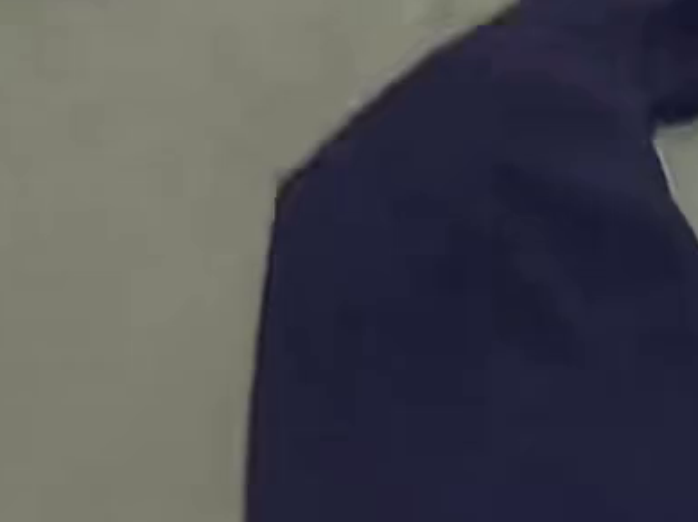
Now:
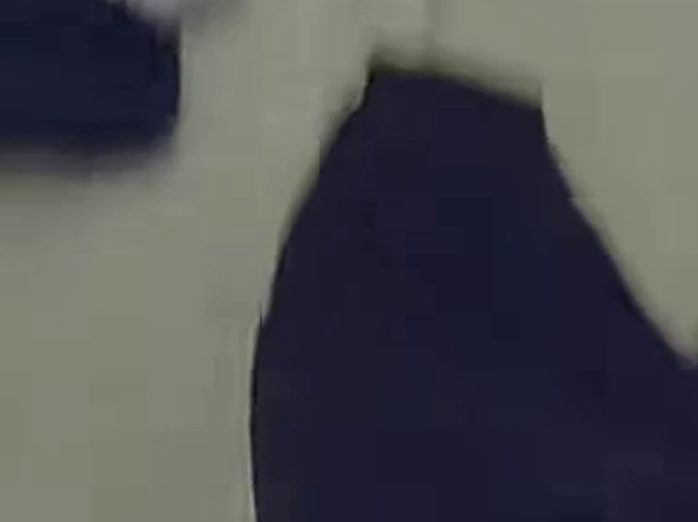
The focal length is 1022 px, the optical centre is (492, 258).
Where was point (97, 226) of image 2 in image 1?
out of view
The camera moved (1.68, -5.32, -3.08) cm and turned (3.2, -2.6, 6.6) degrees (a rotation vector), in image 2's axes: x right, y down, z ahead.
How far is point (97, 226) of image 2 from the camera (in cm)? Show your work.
Match in image 1: out of view, so can't triangulate
Depth by eye ≈ 43.7 cm
